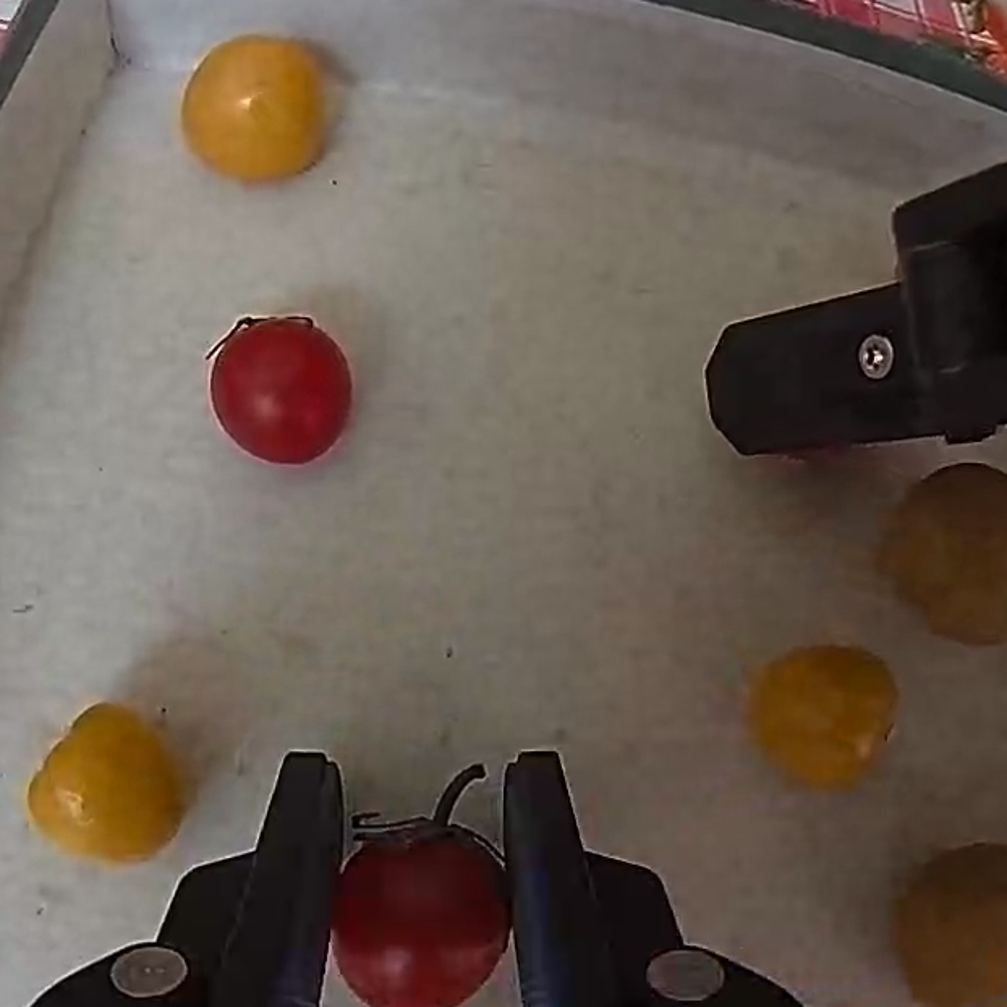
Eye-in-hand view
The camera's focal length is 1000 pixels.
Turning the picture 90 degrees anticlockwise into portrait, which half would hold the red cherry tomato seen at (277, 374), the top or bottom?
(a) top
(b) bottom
(b)
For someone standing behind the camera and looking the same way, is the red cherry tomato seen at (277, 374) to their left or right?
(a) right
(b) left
(b)
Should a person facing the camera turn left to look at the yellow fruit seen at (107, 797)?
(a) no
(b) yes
(a)
